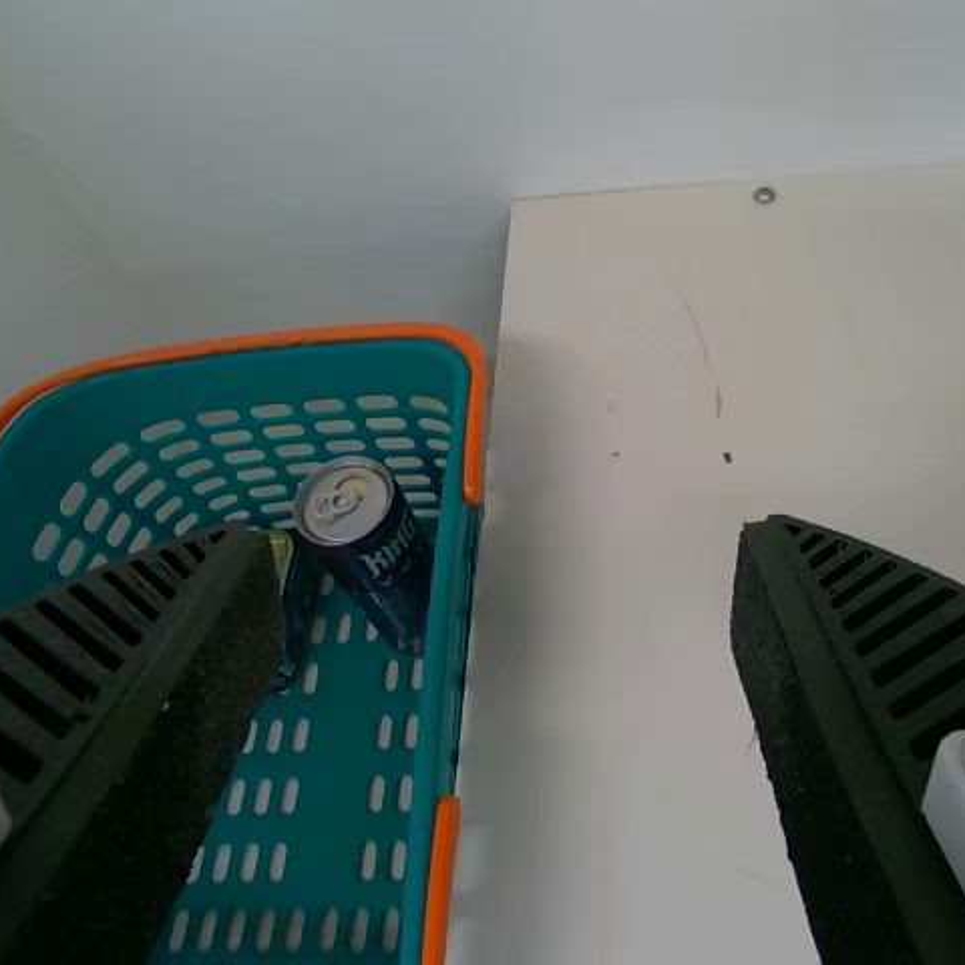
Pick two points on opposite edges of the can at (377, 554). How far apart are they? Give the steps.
Real size ≈ 5.0 cm
Endpoints: (343, 582), (415, 524)
Apparent size = √((415 - 343)² + (582 - 524)²) = 92 px
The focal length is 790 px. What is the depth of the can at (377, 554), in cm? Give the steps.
Distance = focal length · real size / apparent size = 790 · 5.0 / 92 = 42.9 cm
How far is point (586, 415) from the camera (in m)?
0.436
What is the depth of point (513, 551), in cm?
39.6
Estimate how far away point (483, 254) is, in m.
0.585
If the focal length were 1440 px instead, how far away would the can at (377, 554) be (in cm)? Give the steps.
Distance = focal length · real size / apparent size = 1440 · 5.0 / 92 = 78.3 cm
